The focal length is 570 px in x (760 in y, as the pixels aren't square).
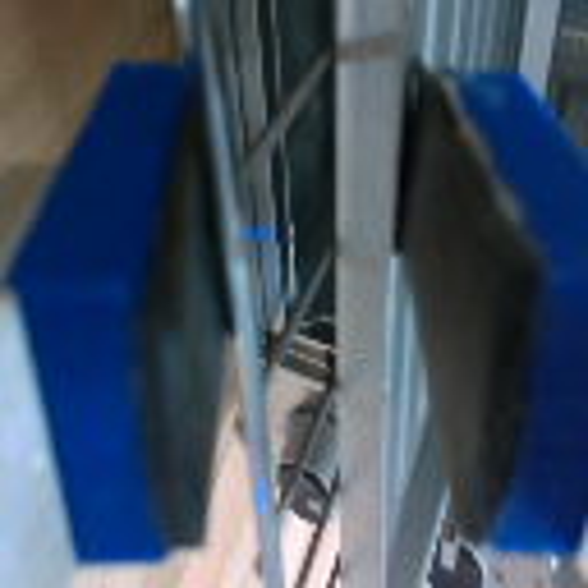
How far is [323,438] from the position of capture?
253 millimetres

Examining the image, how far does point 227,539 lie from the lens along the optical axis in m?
0.316

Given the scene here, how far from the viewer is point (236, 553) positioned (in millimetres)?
332

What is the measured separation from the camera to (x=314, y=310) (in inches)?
9.94

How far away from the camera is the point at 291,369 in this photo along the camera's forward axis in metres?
0.257

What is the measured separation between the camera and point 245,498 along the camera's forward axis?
0.329 m
